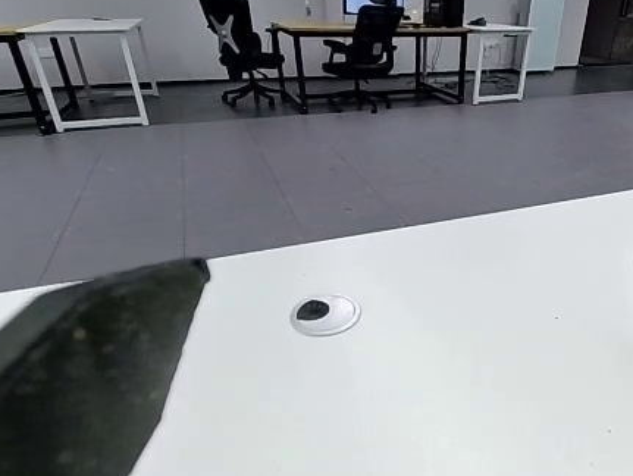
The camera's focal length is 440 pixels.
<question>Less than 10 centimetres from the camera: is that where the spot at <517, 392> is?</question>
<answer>no</answer>
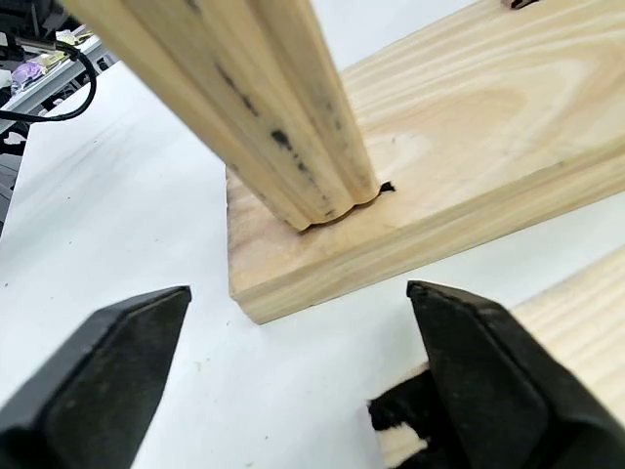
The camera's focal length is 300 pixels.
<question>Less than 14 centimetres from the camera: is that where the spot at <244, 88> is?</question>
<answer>yes</answer>
